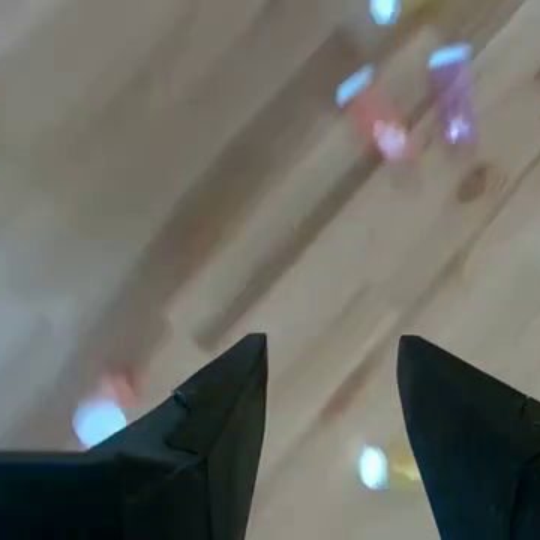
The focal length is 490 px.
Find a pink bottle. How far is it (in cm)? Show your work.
Position in the image: (449, 65)
Opposite edges: (449, 47), (454, 145)
Apparent span = √((454 − 449)² + (145 − 47)²) = 98 px
Real span ≈ 7.0 cm
Distance from the camera = focal length × real span / apparent span = 490 × 7.0 / 98 = 35.0 cm
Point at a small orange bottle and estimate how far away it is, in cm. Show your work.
Position in the image: (362, 99)
Opposite edges: (350, 76), (397, 161)
Apparent span = √((397 − 350)² + (161 − 76)²) = 97 px
Real span ≈ 6.8 cm
Distance from the camera = focal length × real span / apparent span = 490 × 6.8 / 97 = 34.4 cm
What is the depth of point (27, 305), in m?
0.310
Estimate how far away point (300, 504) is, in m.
0.368
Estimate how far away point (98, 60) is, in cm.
30.2
